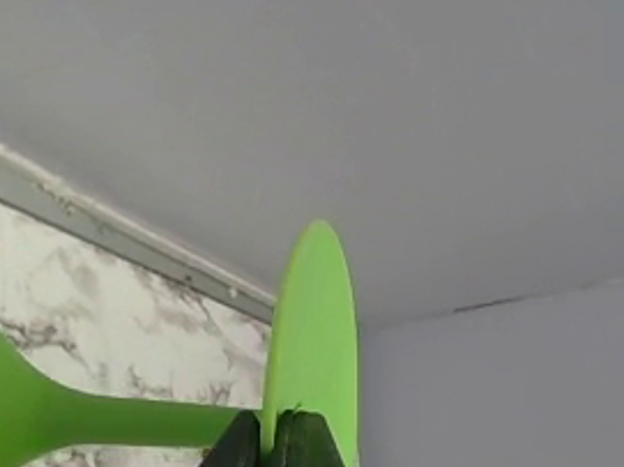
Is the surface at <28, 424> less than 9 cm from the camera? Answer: No
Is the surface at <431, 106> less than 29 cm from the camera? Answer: No
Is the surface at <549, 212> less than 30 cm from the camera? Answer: No
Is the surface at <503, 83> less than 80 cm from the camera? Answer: Yes
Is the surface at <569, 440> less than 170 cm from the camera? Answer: Yes
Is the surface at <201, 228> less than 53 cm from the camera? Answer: No
